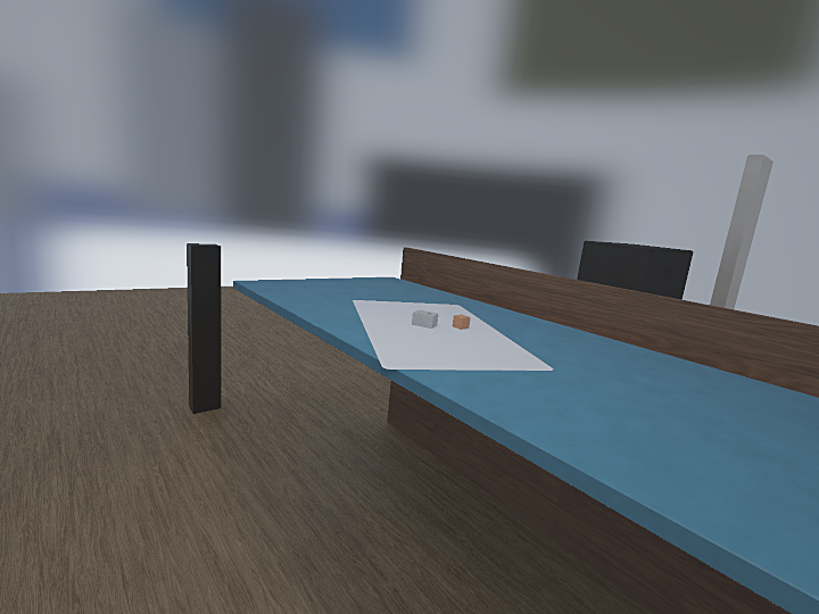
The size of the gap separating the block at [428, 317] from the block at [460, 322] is 0.043 m.
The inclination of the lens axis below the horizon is 12°.
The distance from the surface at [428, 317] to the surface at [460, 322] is 0.092 m.
